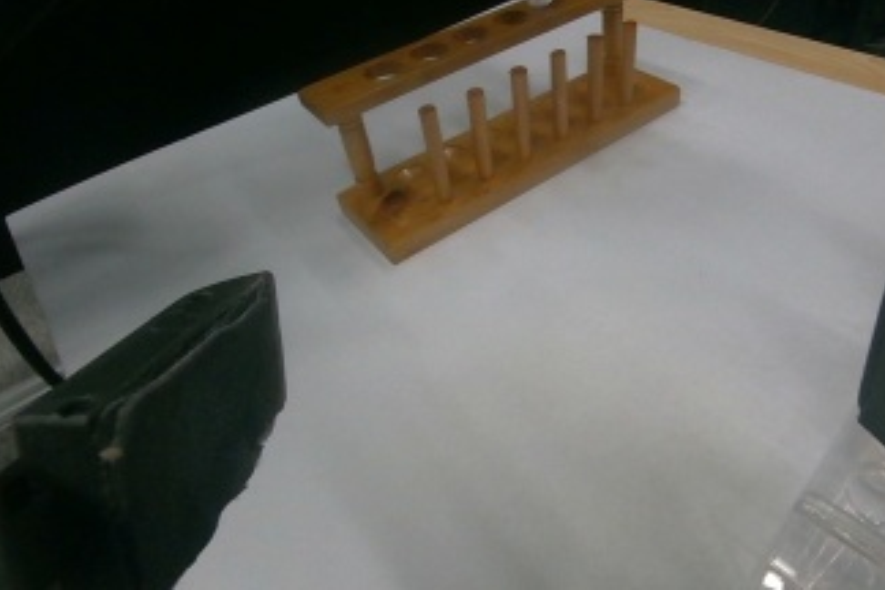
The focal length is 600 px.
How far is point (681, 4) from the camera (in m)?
1.468
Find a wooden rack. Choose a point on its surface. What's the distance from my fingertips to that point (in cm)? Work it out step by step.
Where the fingertips would meet: pixel (556, 307), depth ≈ 11.2 cm
Wooden rack: pixel (411, 200), depth ≈ 35.2 cm
Ahead = object depth - fingertip depth = 35.2 - 11.2 = 24.0 cm
Right of the fingertips ≈ -6.7 cm
Down from the fingertips ≈ -4.6 cm
Straight-line distance = √(ahead² + right² + down²) = √(24.0² + (-6.7)² + (-4.6)²) = 25.3 cm
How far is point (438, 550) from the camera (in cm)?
21.7
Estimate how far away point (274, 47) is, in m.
0.828
